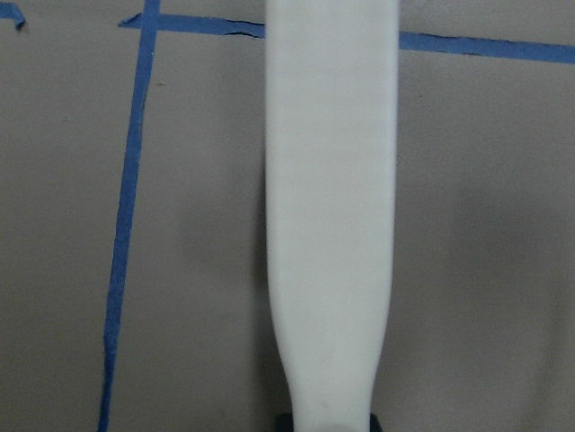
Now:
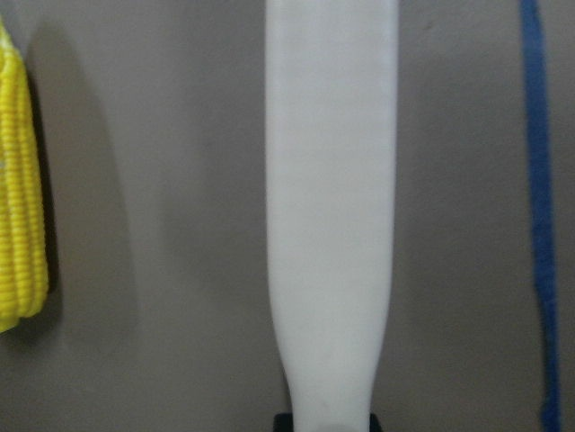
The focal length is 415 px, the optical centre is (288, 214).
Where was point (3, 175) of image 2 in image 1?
out of view
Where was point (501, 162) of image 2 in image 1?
[99, 238]
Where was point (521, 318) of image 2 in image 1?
[95, 361]
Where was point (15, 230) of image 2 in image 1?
out of view
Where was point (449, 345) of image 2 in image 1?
[41, 376]
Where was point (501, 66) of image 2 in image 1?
[110, 164]
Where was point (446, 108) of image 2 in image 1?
[67, 188]
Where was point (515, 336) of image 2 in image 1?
[89, 375]
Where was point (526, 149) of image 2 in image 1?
[117, 231]
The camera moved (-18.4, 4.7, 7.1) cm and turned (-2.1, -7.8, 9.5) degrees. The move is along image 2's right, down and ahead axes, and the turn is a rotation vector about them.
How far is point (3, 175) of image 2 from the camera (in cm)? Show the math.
In image 1: out of view, so can't triangulate
Depth: about 22.7 cm
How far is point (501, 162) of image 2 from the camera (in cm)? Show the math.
In image 1: (99, 238)
Lens distortion: small
Corrected for the turn = (99, 238) rotated by (2.1, 7.8, -9.5) degrees = (169, 247)
Parallax in x = 169 - 501 = -332 px
Pixels from centre = 169 - 288 = -119 px
Depth = (focal length * move right - pixels from centre * move ahead) / parallax = (415 * (-18.4) - (-119) * 7.1) / (-332) = (-7636 - (-844.9)) / (-332) = -6791.1 / (-332) = 20.5 cm
